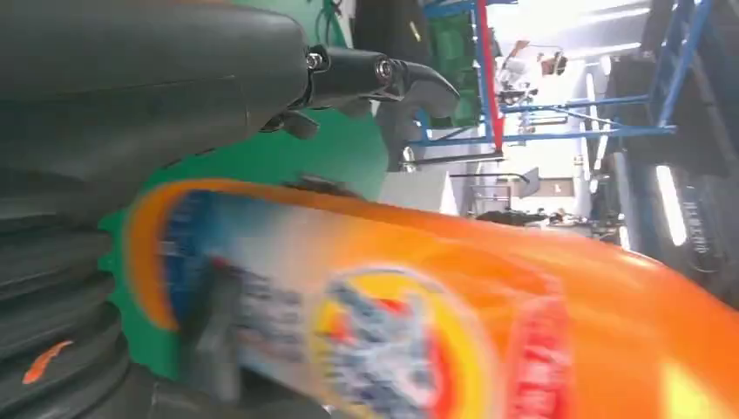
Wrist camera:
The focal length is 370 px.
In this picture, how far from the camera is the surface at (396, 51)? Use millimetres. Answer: approx. 837 millimetres
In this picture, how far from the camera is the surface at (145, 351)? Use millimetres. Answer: approx. 335 millimetres
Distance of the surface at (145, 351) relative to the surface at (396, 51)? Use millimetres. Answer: approx. 747 millimetres
